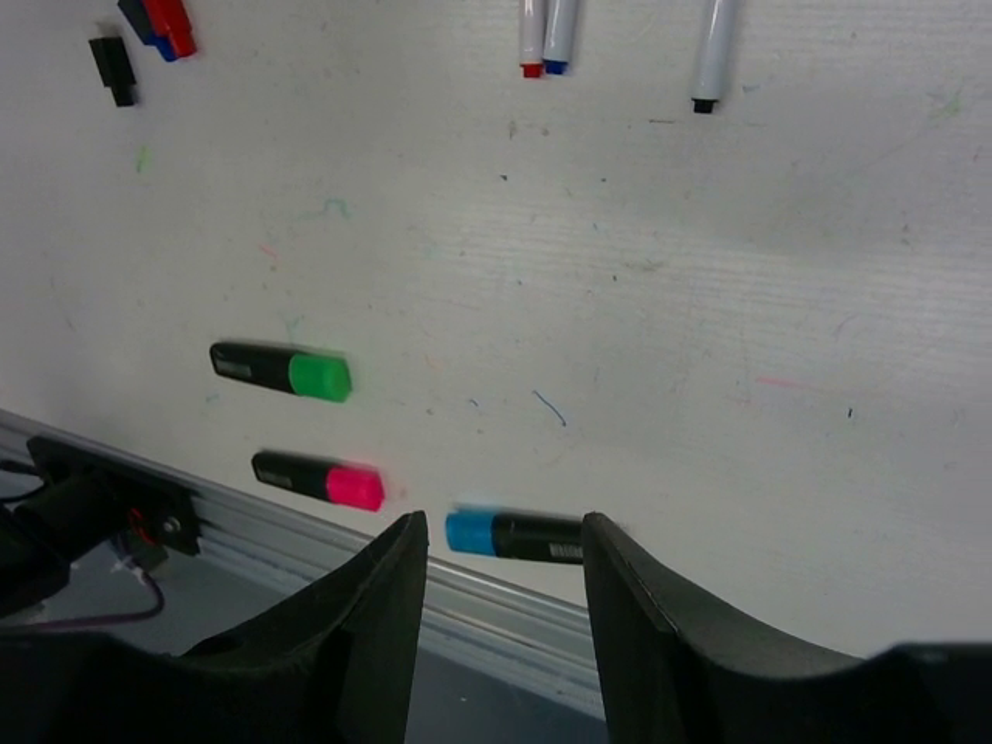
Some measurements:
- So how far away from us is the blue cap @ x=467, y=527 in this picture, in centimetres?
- roughly 36.3 cm
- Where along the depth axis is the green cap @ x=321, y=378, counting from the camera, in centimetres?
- roughly 35.5 cm
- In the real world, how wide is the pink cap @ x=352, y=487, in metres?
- roughly 0.025 m
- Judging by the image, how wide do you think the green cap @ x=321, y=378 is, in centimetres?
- roughly 2.4 cm
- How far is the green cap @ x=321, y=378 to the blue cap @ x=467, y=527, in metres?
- roughly 0.123 m
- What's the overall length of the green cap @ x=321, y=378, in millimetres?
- roughly 37 mm
